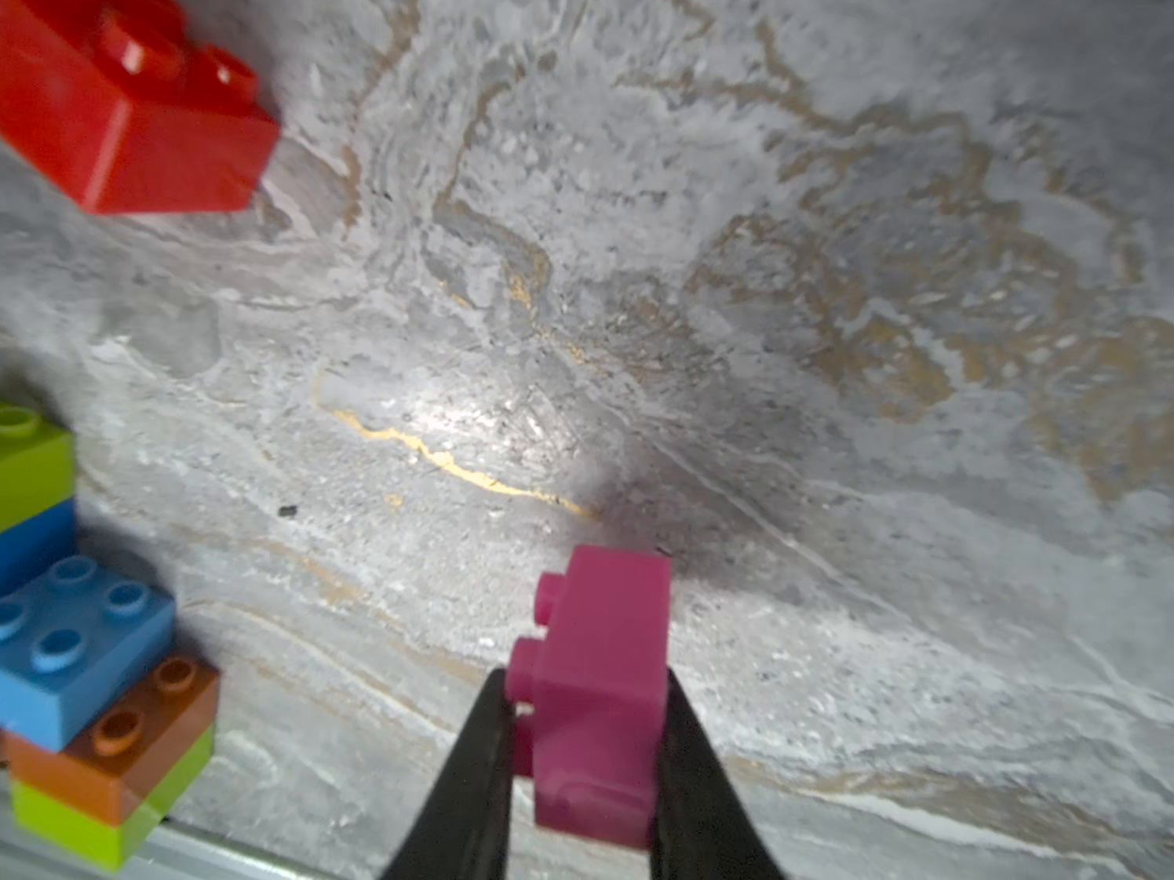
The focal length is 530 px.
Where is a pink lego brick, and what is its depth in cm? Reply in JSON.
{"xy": [590, 675], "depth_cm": 7.6}
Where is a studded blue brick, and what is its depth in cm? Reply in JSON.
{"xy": [56, 646], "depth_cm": 12.6}
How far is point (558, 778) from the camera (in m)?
0.079
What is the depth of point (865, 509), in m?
0.105
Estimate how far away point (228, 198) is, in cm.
10.2
